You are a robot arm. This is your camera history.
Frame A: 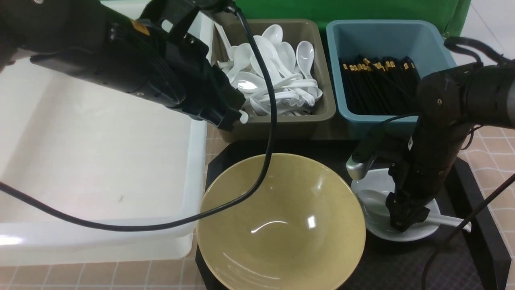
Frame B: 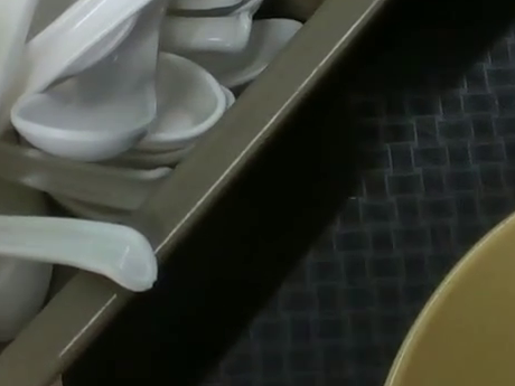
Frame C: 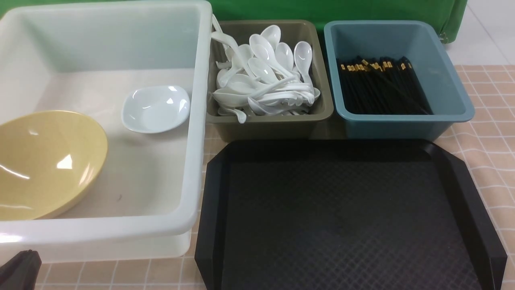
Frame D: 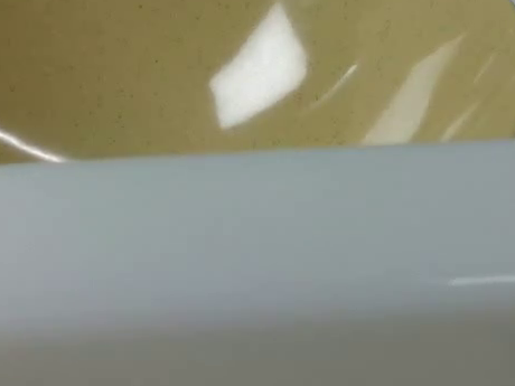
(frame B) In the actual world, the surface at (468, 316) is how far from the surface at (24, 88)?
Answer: The direct distance between the surface at (468, 316) and the surface at (24, 88) works out to 14.6 cm.
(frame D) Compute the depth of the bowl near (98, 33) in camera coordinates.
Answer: In camera coordinates, the bowl near (98, 33) has a depth of 35.6 cm.
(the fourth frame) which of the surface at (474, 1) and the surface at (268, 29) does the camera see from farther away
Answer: Between the surface at (268, 29) and the surface at (474, 1), the one that lies farther from the camera is the surface at (268, 29).
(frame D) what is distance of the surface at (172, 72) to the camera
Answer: The distance from the camera to the surface at (172, 72) is 35.7 cm.
